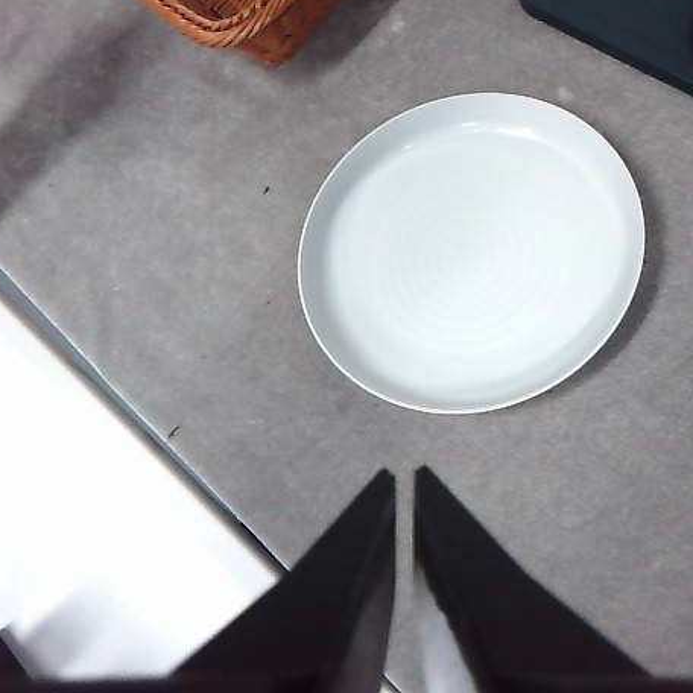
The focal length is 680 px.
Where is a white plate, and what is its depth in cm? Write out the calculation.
Position in the image: (474, 236)
Edge pixels: (348, 375), (593, 130)
Apparent span = √((593 − 348)² + (375 − 130)²) = 346 px
True span ≈ 18.3 cm
Distance from the camera = focal length × true span ÷ apparent span = 680 × 18.3 ÷ 346 = 36.0 cm
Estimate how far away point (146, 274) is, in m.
0.43
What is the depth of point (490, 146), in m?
0.39
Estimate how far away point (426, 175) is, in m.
0.40
